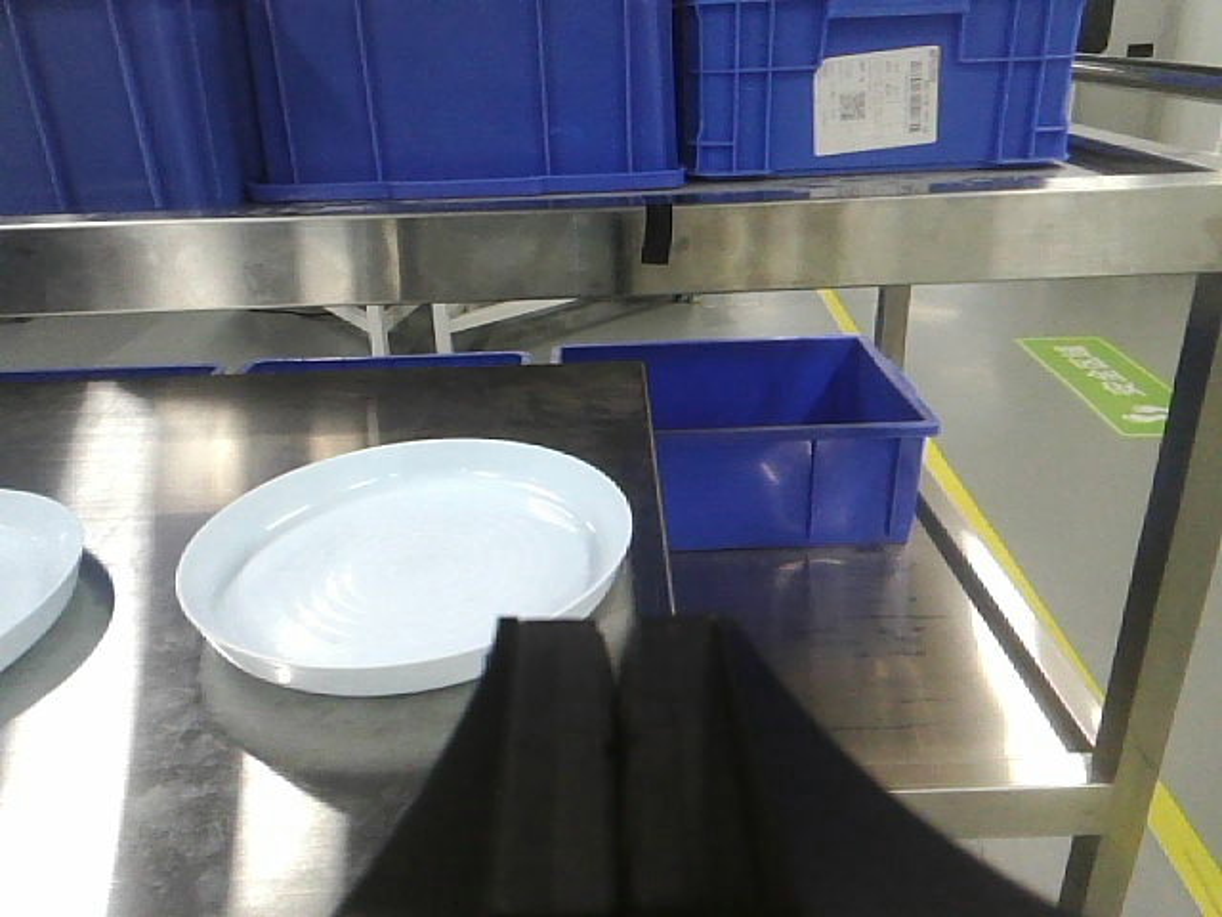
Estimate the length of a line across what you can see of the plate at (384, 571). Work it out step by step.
Real span ~ 17.5 cm
Edge pixels: (185, 611), (630, 522)
Span in the image = sqrt((630 - 185)**2 + (611 - 522)**2) = 454 px
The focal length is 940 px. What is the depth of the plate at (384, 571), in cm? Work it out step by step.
Distance = focal length * real span / span in the image = 940 * 17.5 / 454 = 36.2 cm
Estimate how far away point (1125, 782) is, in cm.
78.0
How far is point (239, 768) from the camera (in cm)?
30.1
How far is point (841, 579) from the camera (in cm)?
108.6
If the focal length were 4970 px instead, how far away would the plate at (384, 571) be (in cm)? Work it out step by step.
Distance = focal length * real span / span in the image = 4970 * 17.5 / 454 = 191.6 cm
